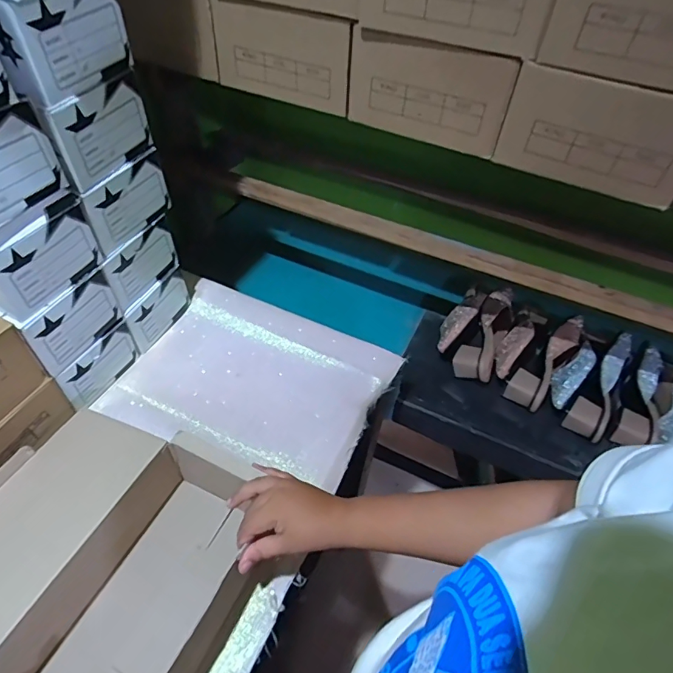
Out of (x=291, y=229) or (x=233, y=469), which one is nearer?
(x=233, y=469)

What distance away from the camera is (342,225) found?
2.623 feet

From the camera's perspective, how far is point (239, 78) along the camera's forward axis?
0.64 m

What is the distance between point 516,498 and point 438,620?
183 mm

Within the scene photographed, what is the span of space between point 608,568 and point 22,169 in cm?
54.8

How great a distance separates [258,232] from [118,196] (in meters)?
0.60

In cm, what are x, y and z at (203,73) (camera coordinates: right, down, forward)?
(-18.8, -37.0, 66.2)

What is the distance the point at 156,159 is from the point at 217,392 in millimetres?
329

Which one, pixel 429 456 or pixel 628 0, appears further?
pixel 429 456

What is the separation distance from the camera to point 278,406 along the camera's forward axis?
684 millimetres

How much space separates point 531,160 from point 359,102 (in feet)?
0.72

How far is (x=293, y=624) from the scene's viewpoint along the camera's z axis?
3.656ft

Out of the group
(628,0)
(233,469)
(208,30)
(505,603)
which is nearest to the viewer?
(505,603)

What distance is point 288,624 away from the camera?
111.2 cm

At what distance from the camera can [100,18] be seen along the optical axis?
0.47 m

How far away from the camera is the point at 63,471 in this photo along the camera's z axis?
0.53m

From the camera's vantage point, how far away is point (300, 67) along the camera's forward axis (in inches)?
23.25

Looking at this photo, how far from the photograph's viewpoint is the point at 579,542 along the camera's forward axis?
215mm

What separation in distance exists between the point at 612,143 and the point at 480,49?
0.546 feet

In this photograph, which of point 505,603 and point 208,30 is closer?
point 505,603

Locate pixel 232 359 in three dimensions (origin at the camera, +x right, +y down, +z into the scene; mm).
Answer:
(-162, 35, 732)

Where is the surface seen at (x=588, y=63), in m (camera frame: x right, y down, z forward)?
(0.242, -0.261, 0.450)

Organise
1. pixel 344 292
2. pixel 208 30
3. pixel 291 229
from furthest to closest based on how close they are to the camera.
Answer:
pixel 291 229 > pixel 344 292 > pixel 208 30
